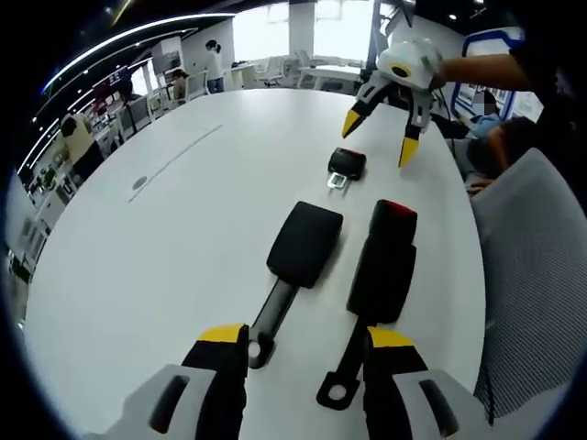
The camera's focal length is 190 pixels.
Between point (x=203, y=294) and point (x=229, y=226), how far is it, in centimetres?
Answer:
approx. 8.4 cm
What's the spatial distance between point (x=223, y=305) and point (x=324, y=179), in centimetres?
Answer:
approx. 20.6 cm
If you measured straight from point (x=189, y=178) to point (x=421, y=196) with a ruler, what would you get, in centimetres?
Answer:
approx. 37.1 cm
Which is farther away in this picture, point (x=203, y=294) or point (x=189, y=178)?
Answer:
point (x=189, y=178)
Which object lies further away from the lens, point (x=229, y=226) or point (x=223, y=305)?
Answer:
point (x=229, y=226)
Give me the range from the camera to point (x=324, y=179). (Unit: centimetres)
Answer:
approx. 26.7 cm
For this image, determine the depth of point (x=421, y=196). (Unit: centimetres)
Answer:
approx. 25.4 cm
